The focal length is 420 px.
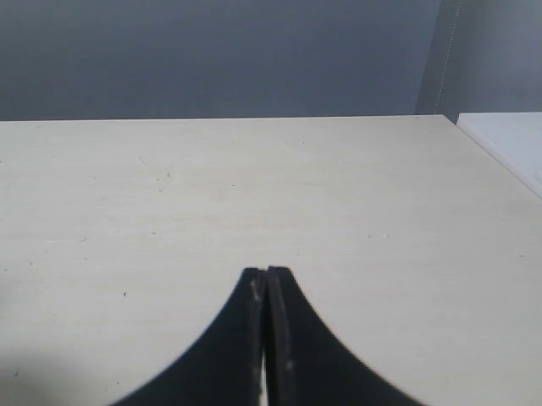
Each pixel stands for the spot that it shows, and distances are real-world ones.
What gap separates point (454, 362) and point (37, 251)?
37.3 cm

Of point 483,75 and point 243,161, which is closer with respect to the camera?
point 243,161

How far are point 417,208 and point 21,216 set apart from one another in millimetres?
431

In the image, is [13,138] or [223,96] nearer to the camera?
[13,138]

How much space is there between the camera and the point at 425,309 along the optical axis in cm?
35.2

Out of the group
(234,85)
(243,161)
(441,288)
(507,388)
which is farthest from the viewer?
(234,85)

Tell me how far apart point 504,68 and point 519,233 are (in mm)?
714

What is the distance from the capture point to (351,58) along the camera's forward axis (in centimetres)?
93.4

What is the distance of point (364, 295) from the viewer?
1.187ft

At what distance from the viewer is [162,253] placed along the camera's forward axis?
401 mm

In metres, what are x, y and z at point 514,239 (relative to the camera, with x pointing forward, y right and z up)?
(0.434, 0.252, -0.056)

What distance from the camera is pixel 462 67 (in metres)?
0.99

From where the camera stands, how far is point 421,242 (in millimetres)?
426

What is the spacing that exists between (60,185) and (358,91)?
0.70 metres

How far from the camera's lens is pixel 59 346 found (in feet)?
1.03

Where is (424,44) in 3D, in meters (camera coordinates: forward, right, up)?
(0.947, 0.348, 0.318)

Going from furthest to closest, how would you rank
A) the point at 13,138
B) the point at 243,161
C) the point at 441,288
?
the point at 13,138 > the point at 243,161 > the point at 441,288

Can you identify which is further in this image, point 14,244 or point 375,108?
point 375,108

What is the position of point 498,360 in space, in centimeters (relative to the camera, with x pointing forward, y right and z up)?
(31.2, 16.9, -13.0)

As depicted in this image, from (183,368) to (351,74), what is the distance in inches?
37.39

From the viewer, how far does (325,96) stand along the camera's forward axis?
0.97 m

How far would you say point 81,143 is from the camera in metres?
0.59

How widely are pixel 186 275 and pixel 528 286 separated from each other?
0.31m
